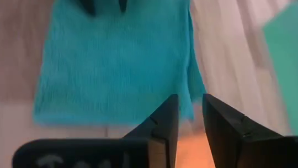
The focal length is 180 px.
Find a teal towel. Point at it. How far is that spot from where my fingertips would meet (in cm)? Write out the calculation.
Where the fingertips would meet: at (189, 99), depth ~ 10.9 cm
Teal towel: at (112, 63), depth ~ 17.4 cm
Forward = object depth - fingertip depth = 17.4 - 10.9 = 6.5 cm
Right of the fingertips ~ -6.9 cm
Down from the fingertips ~ -2.4 cm
Distance = sqrt(forward**2 + right**2 + down**2) = sqrt(6.5**2 + (-6.9)**2 + (-2.4)**2) = 9.8 cm
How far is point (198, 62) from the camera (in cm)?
23.4
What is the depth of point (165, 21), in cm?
22.0
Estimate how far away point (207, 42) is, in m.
0.252
